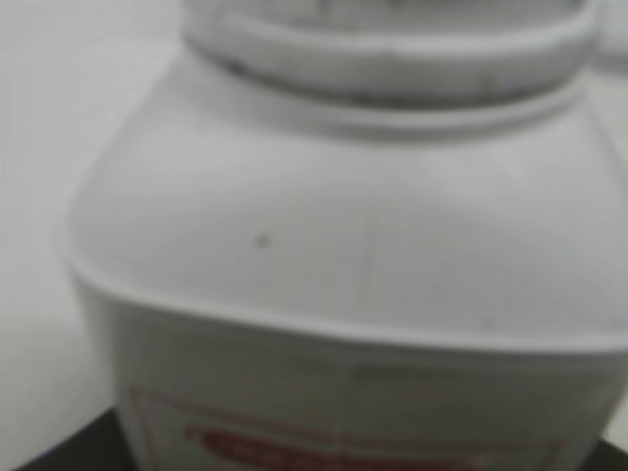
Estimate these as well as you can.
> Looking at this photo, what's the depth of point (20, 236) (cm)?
17.0
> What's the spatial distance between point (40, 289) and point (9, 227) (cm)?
3.3
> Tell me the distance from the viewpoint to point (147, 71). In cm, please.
25.9
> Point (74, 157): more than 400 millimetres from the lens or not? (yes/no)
no
